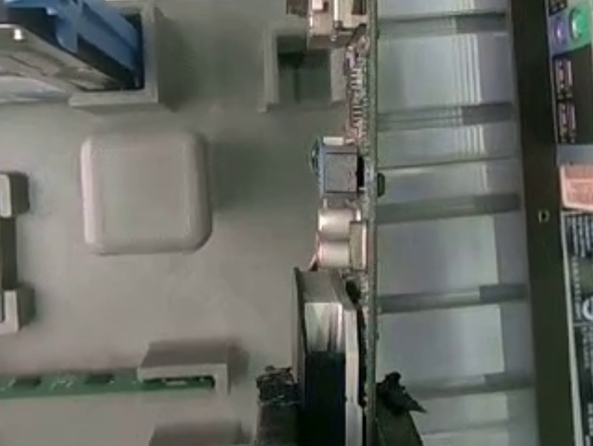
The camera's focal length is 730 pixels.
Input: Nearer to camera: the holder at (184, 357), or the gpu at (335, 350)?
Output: The gpu, by the look of it.
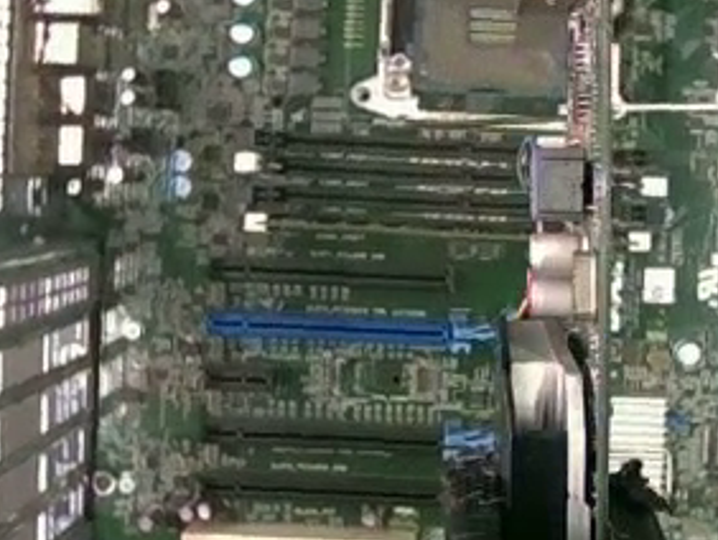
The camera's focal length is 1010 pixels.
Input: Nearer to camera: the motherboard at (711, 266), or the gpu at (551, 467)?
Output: The gpu, by the look of it.
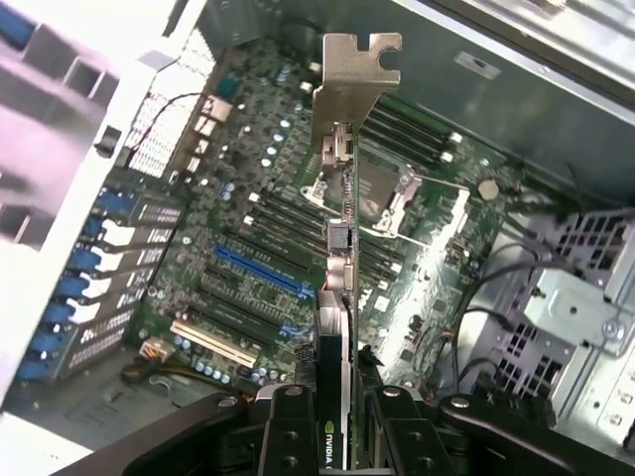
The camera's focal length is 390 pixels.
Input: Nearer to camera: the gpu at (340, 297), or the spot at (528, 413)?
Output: The gpu at (340, 297), by the look of it.
